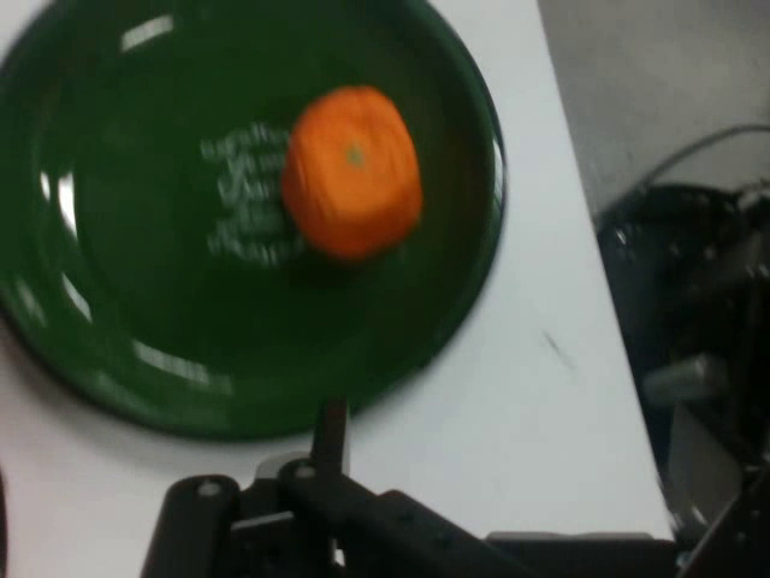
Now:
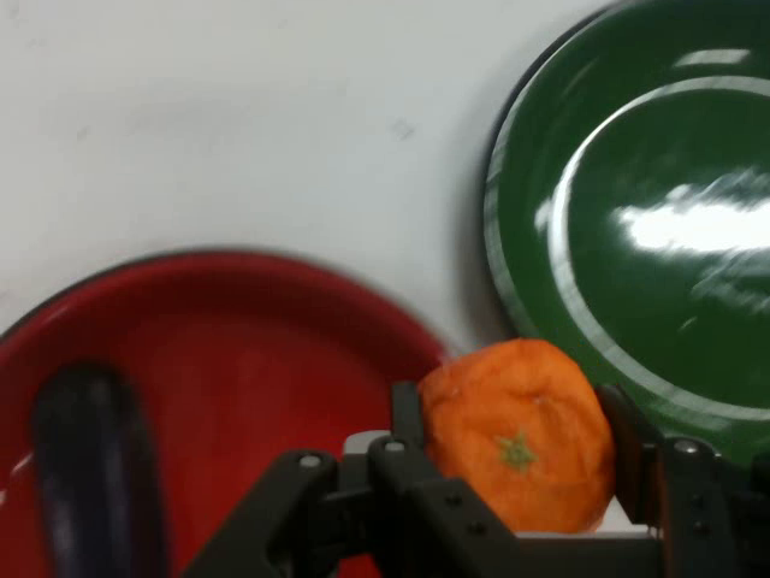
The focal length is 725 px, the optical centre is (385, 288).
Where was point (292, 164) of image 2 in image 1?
out of view
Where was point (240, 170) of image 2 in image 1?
out of view
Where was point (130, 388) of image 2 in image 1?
out of view
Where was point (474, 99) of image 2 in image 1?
out of view
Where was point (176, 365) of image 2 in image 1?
out of view
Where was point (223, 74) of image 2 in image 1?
out of view
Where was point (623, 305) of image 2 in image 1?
[137, 283]
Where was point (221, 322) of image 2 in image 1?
out of view
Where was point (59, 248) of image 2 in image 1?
out of view
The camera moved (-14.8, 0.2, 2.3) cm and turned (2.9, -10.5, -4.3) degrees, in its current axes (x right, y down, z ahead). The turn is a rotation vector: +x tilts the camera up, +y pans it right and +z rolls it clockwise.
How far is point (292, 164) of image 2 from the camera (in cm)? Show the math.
Same point in image 1: out of view, so can't triangulate
Estimated depth: about 32.4 cm
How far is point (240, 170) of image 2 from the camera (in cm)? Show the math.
Same point in image 1: out of view, so can't triangulate
Estimated depth: about 32.4 cm
